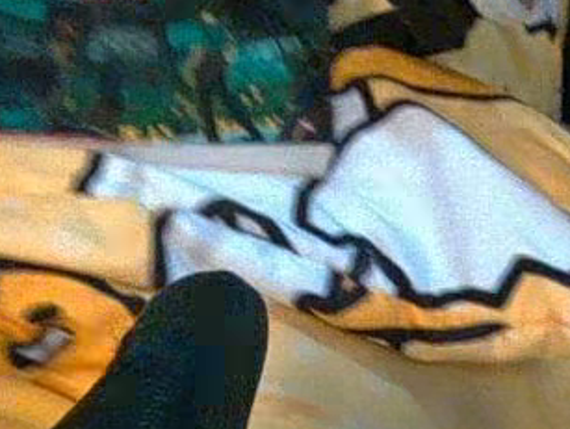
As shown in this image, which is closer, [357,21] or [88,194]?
[88,194]

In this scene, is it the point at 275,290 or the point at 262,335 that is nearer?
the point at 262,335

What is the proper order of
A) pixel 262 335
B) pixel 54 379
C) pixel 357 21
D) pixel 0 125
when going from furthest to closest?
pixel 357 21 → pixel 0 125 → pixel 54 379 → pixel 262 335

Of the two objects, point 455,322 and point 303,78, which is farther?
point 303,78

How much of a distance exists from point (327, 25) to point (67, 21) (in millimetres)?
101

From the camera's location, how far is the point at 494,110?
317 millimetres

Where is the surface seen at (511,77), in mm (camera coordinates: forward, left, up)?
(391, -119, 71)

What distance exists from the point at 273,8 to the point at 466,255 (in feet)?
0.448

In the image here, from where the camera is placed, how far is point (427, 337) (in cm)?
23.8

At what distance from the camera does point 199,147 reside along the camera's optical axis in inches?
10.64

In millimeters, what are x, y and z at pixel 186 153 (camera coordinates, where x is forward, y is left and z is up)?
(268, 33, 20)

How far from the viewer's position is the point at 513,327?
0.234 metres

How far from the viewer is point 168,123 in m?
0.277

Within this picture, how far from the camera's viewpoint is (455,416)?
0.827 feet

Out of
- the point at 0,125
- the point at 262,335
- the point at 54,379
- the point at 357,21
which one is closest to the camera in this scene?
the point at 262,335

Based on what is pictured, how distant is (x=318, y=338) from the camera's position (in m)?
0.234

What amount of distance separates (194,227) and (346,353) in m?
0.061

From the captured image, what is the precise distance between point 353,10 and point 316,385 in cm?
18.2

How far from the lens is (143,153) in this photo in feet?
0.878

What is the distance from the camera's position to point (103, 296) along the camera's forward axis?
0.722 ft

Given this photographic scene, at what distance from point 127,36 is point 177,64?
25 mm

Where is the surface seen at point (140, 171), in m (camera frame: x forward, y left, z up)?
(0.250, 0.045, 0.013)

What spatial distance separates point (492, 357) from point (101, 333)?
11.9 cm
